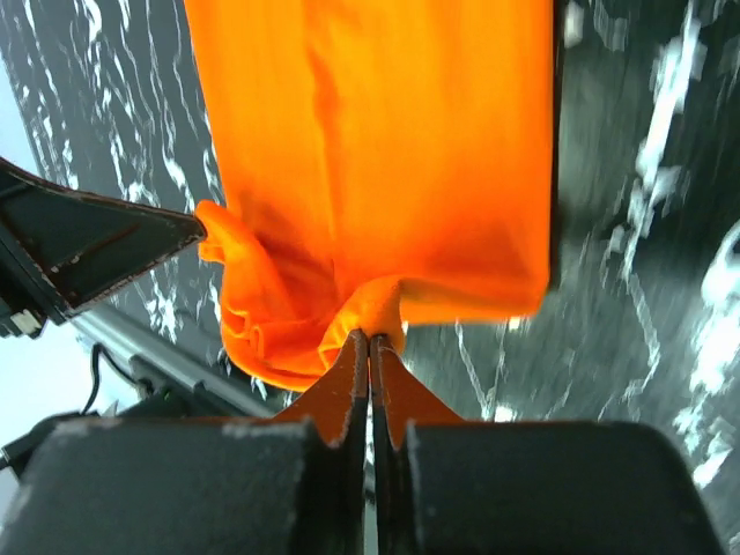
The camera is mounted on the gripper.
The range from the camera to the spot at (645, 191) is 155 mm.
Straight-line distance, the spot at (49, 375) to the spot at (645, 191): 783 mm.
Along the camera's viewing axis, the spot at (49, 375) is 660 mm out.
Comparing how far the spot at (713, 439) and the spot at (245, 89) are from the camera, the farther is the spot at (245, 89).
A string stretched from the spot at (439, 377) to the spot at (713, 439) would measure 120 mm.
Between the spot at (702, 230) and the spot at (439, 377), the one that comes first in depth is the spot at (702, 230).
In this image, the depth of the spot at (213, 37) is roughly 261 mm.
